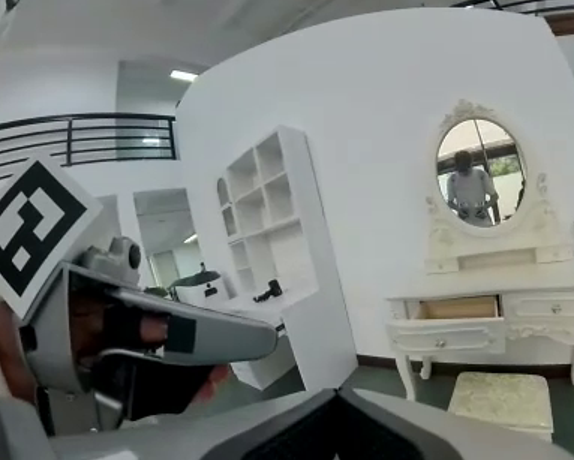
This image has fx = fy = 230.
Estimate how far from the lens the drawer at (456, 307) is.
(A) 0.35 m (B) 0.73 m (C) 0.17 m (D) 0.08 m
B
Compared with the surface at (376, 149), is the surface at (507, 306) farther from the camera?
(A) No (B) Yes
A
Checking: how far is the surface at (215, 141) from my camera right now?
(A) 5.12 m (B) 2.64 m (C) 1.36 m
B
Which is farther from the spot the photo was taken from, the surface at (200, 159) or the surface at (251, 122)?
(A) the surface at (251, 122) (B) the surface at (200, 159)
B
